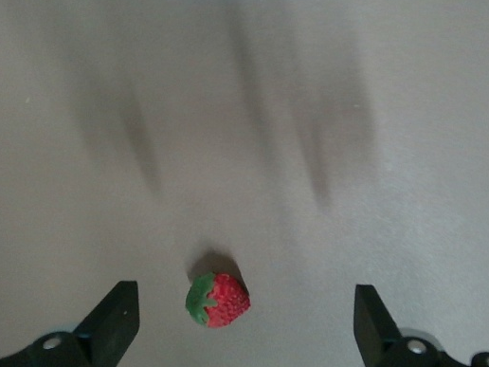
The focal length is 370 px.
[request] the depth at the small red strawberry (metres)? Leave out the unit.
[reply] 0.201
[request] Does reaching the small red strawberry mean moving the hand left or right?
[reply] left
